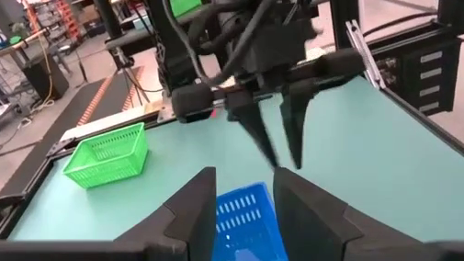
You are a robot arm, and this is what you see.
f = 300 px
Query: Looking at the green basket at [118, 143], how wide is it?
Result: Around 16.5 cm across.
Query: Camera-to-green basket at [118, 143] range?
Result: Looks like 64.8 cm.
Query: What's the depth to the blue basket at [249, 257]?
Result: Depth: 35.6 cm.
